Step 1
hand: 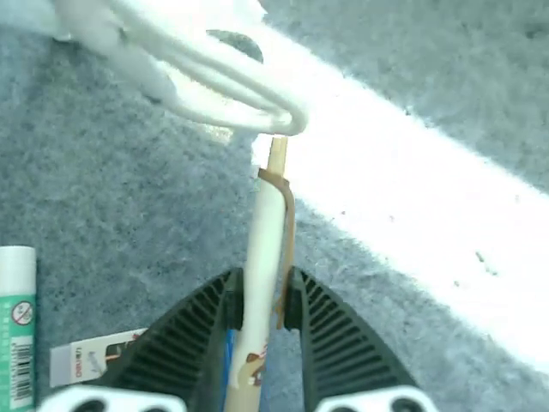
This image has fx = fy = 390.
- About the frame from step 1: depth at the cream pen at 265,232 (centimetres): 12.3
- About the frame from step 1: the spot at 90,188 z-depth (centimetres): 19.7
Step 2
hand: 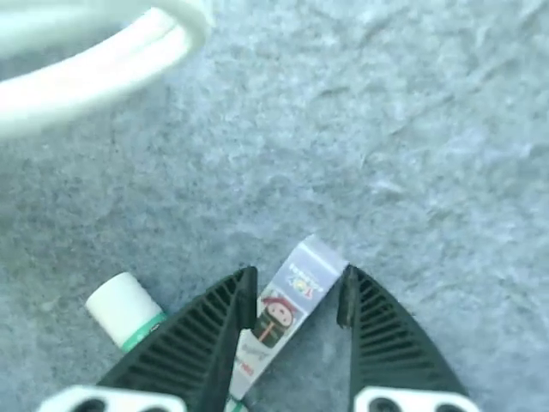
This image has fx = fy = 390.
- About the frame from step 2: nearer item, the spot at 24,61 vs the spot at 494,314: spot at 494,314
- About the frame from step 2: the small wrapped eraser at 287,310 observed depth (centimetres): 11.9
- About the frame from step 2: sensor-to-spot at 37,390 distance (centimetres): 19.0
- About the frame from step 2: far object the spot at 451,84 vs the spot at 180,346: spot at 451,84
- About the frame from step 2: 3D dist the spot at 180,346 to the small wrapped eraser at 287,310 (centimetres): 3.8
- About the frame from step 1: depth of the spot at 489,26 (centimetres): 21.3
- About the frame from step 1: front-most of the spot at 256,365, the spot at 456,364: spot at 256,365
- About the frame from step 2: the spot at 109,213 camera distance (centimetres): 15.9
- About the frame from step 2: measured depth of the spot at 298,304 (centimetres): 11.8
